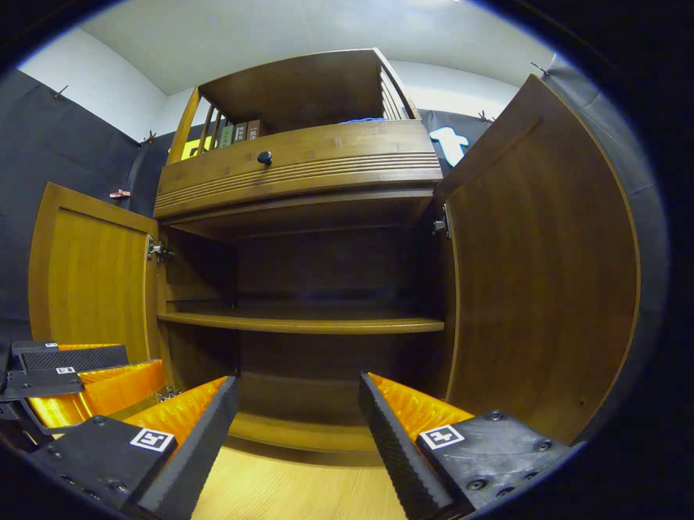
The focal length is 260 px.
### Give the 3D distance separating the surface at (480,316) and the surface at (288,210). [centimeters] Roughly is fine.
35cm.

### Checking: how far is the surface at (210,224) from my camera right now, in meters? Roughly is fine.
0.46m.

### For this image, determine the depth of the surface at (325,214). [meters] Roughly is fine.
0.47m.

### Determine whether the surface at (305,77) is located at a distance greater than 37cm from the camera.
Yes.

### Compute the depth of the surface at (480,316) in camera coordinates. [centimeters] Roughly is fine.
26cm.

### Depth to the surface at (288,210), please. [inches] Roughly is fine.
17in.

